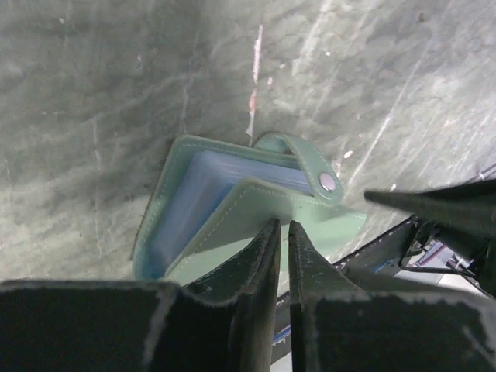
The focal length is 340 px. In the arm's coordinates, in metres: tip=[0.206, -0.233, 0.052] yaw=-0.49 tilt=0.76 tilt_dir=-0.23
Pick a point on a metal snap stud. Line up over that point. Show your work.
Metal snap stud: pixel (327, 182)
Going straight down, the gripper lands at: (230, 180)
Gap right in the picture ~ 0.027 m
Gap up in the picture ~ 0.010 m
Picture right, in the arm's axes = (cos(yaw), sin(yaw)) = (cos(-0.49), sin(-0.49)) = (0.882, -0.471)
Picture up, in the arm's axes = (-sin(yaw), cos(yaw)) = (0.471, 0.882)
Move = gap right * picture right + gap up * picture up = 0.027 * (0.882, -0.471) + 0.010 * (0.471, 0.882) = (0.029, -0.004) m
Target = tip + move = (0.206, -0.233) + (0.029, -0.004) = (0.235, -0.237) m
Distance to move = sqrt(0.029**2 + (-0.004)**2) = 0.029 m
Lined up already (within 0.02 m)? 0.029 >= 0.02, so no
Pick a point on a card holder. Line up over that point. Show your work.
Card holder: pixel (259, 201)
Going straight down, the gripper lands at: (230, 180)
Gap right in the picture ~ -0.009 m (as if seen from straight overhead; perspective puts the point's pixel right of the landing spot)
Gap up in the picture ~ 0.019 m (as if seen from straight overhead; perspective puts the point's pixel below the landing spot)
Picture right, in the arm's axes = (cos(yaw), sin(yaw)) = (cos(-0.49), sin(-0.49)) = (0.882, -0.471)
Picture up, in the arm's axes = (-sin(yaw), cos(yaw)) = (0.471, 0.882)
Move = gap right * picture right + gap up * picture up = -0.009 * (0.882, -0.471) + 0.019 * (0.471, 0.882) = (0.001, 0.021) m
Target = tip + move = (0.206, -0.233) + (0.001, 0.021) = (0.207, -0.212) m
Distance to move = sqrt(0.001**2 + 0.021**2) = 0.021 m
Lined up already (within 0.02 m)? 0.021 >= 0.02, so no
